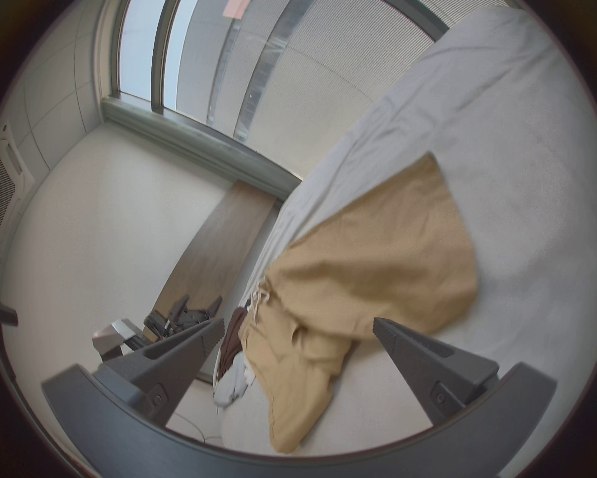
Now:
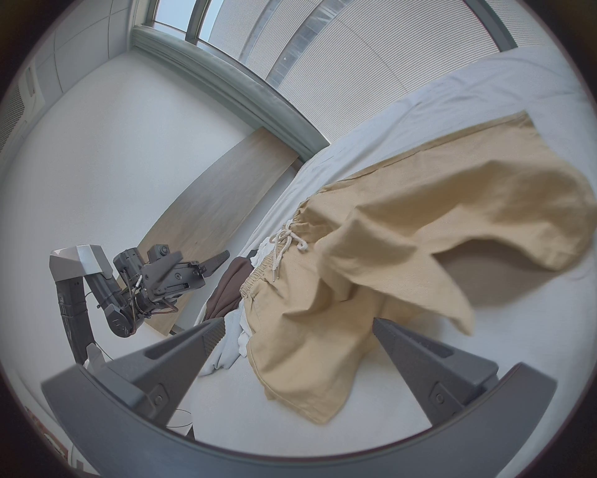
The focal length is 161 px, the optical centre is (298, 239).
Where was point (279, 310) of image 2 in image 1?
[263, 349]
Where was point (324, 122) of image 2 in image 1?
[291, 163]
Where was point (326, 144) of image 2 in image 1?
[297, 182]
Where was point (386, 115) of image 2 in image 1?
[336, 154]
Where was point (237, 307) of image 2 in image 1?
[241, 350]
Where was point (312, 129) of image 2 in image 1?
[282, 173]
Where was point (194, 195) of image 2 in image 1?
[192, 257]
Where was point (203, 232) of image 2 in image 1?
[207, 288]
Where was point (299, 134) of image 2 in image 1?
[272, 180]
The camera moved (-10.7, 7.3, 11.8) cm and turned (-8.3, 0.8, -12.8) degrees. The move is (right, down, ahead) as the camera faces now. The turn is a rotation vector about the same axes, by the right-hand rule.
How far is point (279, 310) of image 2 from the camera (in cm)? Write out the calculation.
In image 1: (263, 349)
Lens distortion: too large to triangulate
Depth by eye: about 24.8 cm
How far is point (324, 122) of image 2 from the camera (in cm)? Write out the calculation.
In image 1: (291, 163)
Lens distortion: too large to triangulate
Depth by eye: about 102.3 cm
